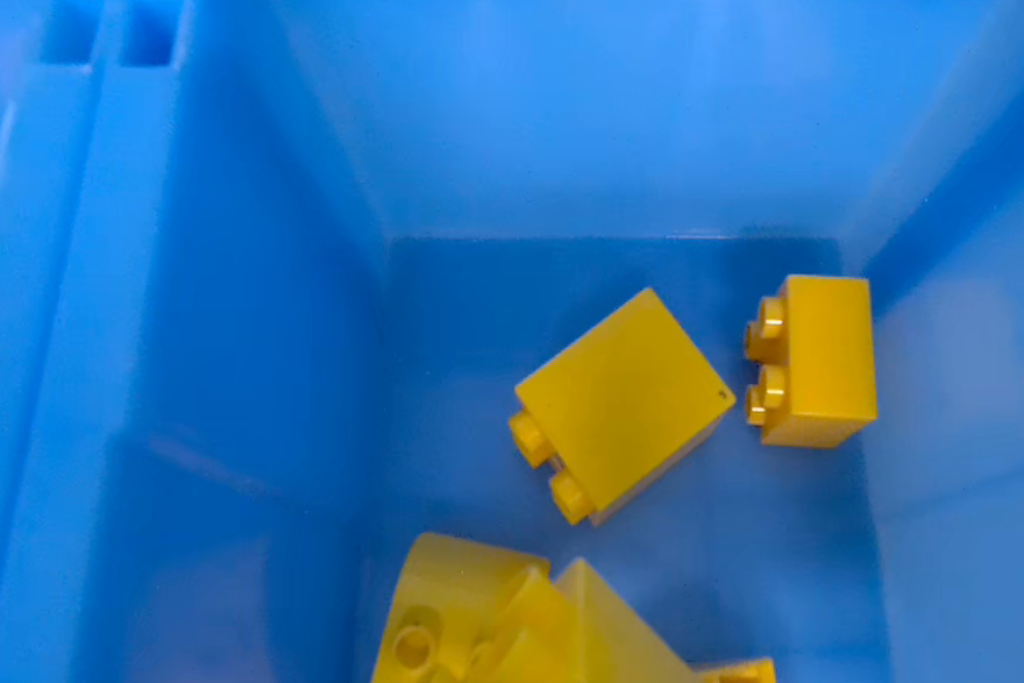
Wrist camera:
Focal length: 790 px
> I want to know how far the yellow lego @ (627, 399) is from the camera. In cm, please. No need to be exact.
17 cm
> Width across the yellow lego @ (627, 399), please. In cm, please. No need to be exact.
4 cm
